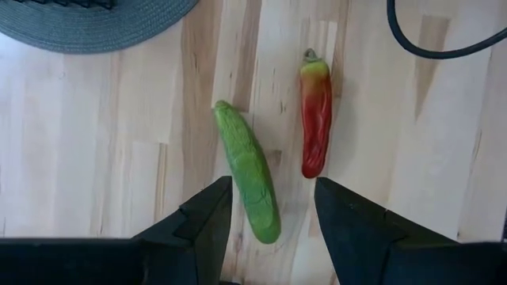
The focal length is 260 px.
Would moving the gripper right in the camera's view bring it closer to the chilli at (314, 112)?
yes
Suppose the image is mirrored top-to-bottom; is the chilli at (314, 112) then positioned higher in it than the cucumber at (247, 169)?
no
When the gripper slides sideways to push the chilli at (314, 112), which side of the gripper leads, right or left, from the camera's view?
right
